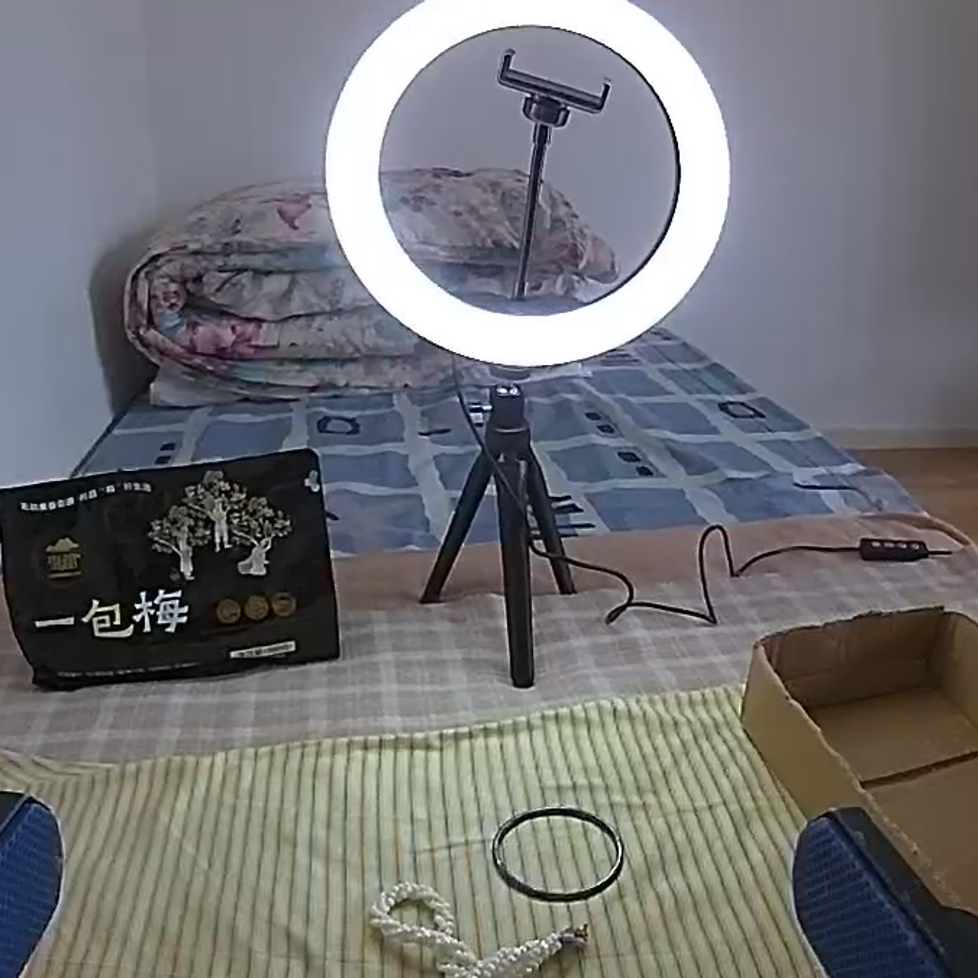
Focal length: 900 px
> If I push the black printed bag @ (167, 567) from its right side, will it move toward the centre or away from the centre of the photo? Answer in JSON.
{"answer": "away from the centre"}
> Which border of the frame, right or left, lies nearest the black printed bag @ (167, 567)? Answer in JSON.
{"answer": "left"}
